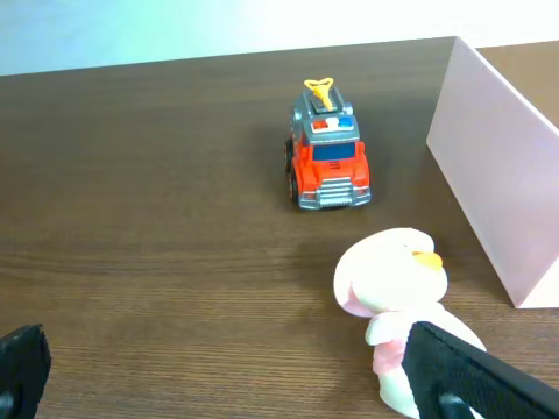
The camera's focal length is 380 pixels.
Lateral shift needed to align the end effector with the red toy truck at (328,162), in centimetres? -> right 7.7cm
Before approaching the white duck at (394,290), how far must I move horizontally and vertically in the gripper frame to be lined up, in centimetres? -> right 9.2cm and down 6.1cm
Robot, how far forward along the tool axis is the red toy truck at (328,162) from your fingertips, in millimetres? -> about 208mm
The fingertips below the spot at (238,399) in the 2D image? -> no
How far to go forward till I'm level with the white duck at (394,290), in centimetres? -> about 9.9cm
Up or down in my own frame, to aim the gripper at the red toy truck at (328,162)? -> down
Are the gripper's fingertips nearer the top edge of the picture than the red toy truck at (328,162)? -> no
